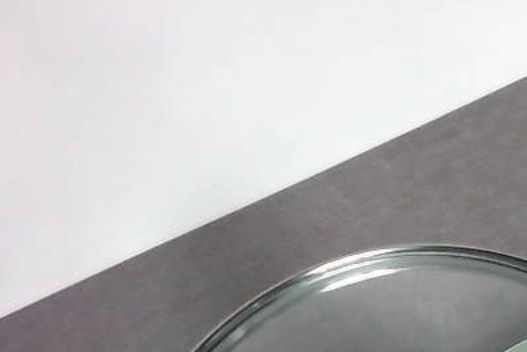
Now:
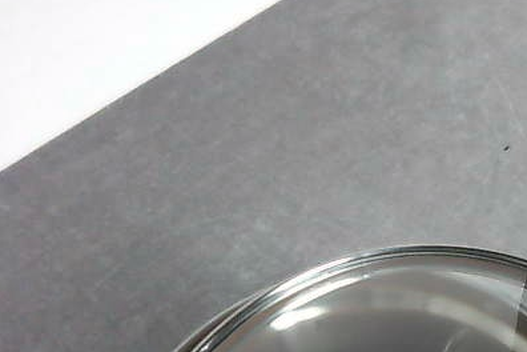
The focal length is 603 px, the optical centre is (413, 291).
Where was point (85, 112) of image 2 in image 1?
[439, 112]
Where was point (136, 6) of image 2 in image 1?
[494, 45]
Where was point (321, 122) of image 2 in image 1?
out of view
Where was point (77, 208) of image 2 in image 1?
[434, 177]
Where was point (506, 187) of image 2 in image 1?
out of view
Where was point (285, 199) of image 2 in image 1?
out of view
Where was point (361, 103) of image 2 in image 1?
out of view
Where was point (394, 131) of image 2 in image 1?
out of view
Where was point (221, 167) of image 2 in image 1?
out of view
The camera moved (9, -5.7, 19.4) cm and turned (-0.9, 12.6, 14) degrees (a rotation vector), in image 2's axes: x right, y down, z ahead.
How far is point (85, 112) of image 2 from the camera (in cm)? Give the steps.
In image 1: (439, 112)
Lens distortion: small
With the camera's turn undone = (439, 112) rotated by (0.9, -12.6, -14) degrees = (259, 113)
Parallax in x = 259 - 85 = 174 px
Pixels from centre = 259 - 413 = -154 px
Depth = (focal length × move right - pixels from centre × move ahead) / parallax = (603 × 9 - (-154) × 19.4) / 174 = (5427 - (-2987.6)) / 174 = 8414.6 / 174 = 48.4 cm
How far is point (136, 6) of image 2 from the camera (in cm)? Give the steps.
In image 1: (494, 45)
Lens distortion: small
With the camera's turn undone = (494, 45) rotated by (0.9, -12.6, -14) degrees = (298, 36)
Parallax in x = 298 - 136 = 162 px
Pixels from centre = 298 - 413 = -115 px
Depth = (focal length × move right - pixels from centre × move ahead) / parallax = (603 × 9 - (-115) × 19.4) / 162 = (5427 - (-2231)) / 162 = 7658 / 162 = 47.3 cm
